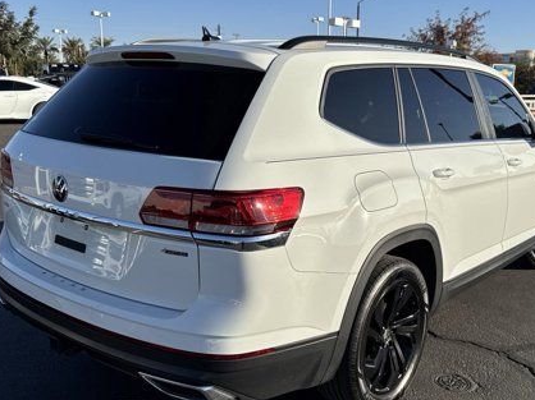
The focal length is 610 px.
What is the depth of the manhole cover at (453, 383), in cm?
355.1
